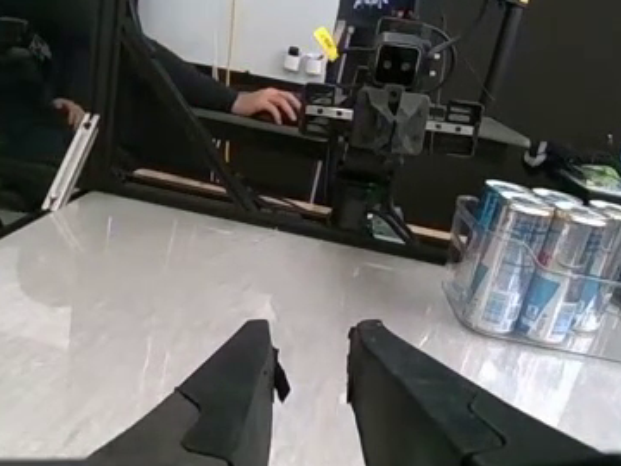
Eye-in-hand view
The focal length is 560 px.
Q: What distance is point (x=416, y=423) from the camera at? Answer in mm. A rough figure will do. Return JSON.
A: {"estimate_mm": 71}
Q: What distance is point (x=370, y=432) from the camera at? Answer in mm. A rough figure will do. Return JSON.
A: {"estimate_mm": 90}
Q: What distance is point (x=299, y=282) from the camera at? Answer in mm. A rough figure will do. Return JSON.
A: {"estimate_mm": 618}
